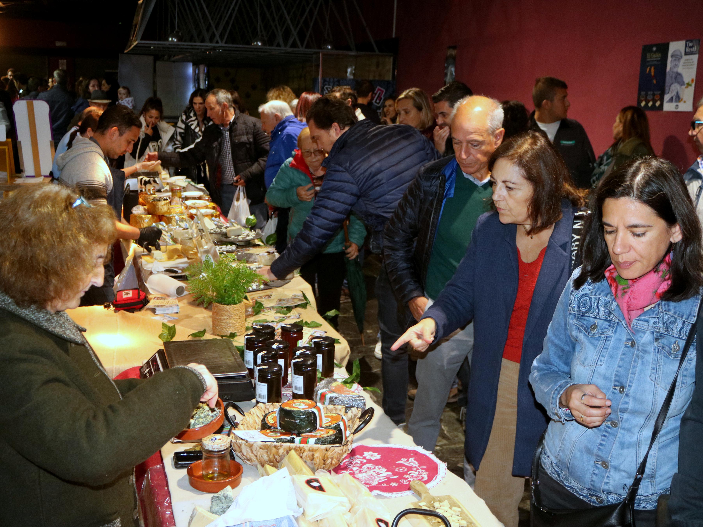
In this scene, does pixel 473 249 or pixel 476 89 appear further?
pixel 476 89

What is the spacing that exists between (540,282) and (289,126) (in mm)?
3231

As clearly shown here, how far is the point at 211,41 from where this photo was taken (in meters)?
11.4

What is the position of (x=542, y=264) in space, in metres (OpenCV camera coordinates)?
(0.59, 0.00, 1.97)

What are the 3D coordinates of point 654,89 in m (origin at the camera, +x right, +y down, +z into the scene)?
(2.26, -1.30, 4.75)

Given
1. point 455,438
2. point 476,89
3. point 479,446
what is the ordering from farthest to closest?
point 476,89 > point 455,438 > point 479,446

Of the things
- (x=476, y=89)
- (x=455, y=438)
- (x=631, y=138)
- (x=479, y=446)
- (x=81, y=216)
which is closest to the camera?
(x=81, y=216)

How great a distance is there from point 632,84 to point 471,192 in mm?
3275

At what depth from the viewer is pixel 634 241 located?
1.41 m

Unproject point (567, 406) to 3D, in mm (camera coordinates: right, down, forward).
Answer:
(507, 336, 1490)

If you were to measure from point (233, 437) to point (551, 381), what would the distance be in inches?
31.9

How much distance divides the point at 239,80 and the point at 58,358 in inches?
516

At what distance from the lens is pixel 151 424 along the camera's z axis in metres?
1.19

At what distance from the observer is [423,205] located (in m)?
2.56

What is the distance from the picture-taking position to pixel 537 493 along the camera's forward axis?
1.60m

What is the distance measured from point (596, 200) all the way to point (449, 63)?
673 cm

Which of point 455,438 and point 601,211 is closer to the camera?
point 601,211

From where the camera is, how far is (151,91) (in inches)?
478

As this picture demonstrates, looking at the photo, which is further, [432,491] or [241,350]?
[241,350]

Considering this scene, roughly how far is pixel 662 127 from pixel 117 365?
14.0ft

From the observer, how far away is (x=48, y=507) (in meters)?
1.24

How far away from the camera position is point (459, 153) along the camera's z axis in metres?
2.43

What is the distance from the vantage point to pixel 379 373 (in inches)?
159
